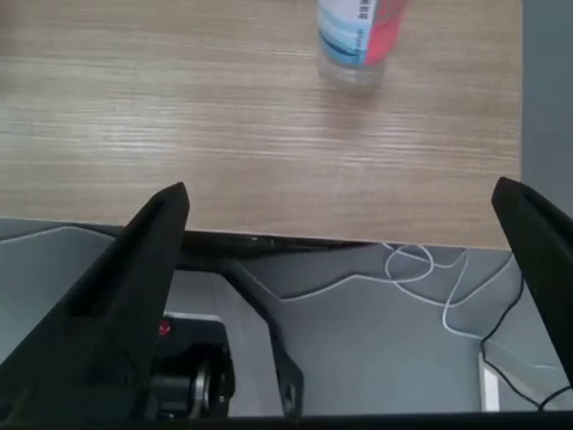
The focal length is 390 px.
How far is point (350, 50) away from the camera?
247 mm

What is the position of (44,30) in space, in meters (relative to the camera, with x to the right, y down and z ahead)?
(-0.204, -0.157, 0.339)

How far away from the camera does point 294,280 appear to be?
1006 mm

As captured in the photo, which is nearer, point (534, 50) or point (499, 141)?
point (499, 141)

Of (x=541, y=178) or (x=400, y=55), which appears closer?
(x=400, y=55)

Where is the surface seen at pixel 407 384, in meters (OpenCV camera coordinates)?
(0.305, 0.424, 0.961)

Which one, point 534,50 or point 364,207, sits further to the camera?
point 534,50

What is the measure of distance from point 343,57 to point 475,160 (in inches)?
5.44

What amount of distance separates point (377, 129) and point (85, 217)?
0.247 m

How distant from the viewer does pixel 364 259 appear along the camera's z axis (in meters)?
0.995

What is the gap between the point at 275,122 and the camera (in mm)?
318

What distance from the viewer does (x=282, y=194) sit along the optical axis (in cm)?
31.3

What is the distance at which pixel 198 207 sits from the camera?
317 millimetres

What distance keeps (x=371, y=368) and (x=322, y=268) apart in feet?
0.919

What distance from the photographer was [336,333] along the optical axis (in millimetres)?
988

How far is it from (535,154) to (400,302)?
532 mm

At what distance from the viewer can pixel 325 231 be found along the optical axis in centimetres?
30.9

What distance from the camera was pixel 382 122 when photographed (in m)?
0.313

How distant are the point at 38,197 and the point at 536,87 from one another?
3.777 ft

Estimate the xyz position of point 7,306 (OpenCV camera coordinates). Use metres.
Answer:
(-0.725, 0.238, 1.051)

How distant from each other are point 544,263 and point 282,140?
9.77 inches
